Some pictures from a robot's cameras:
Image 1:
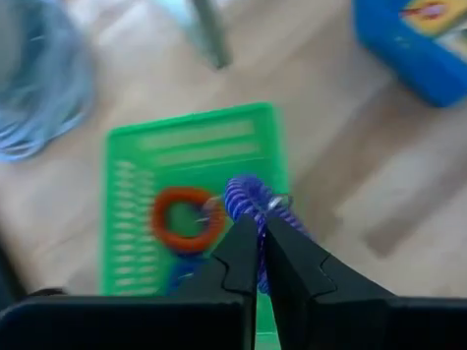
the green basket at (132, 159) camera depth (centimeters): 22.2
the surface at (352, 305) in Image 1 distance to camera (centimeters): 4.3
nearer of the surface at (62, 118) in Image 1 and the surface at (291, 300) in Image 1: surface at (291, 300) in Image 1
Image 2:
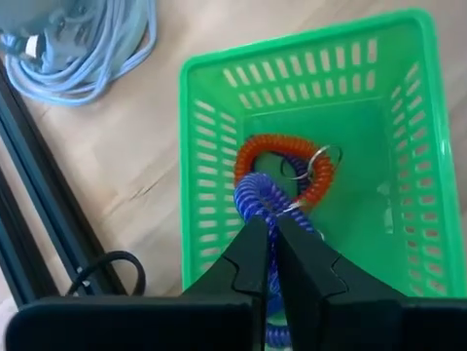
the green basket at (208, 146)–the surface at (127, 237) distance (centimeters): 10.5
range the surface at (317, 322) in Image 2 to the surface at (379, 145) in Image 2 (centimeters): 13.6
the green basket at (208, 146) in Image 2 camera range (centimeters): 17.0
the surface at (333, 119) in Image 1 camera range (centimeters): 23.9
